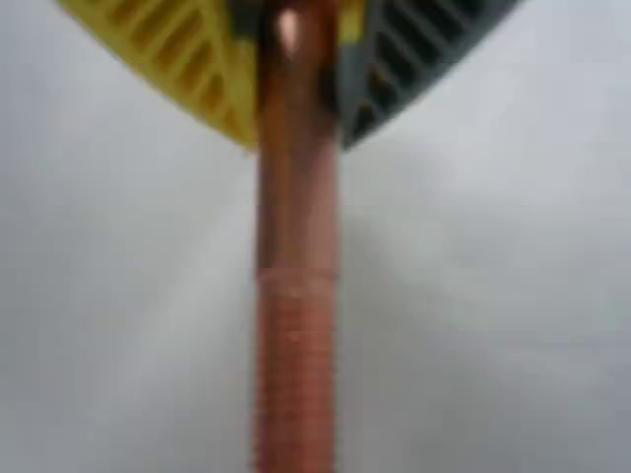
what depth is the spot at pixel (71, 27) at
0.144 m
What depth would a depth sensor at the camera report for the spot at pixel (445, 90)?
0.136 m
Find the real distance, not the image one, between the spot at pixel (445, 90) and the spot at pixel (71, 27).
0.121 m
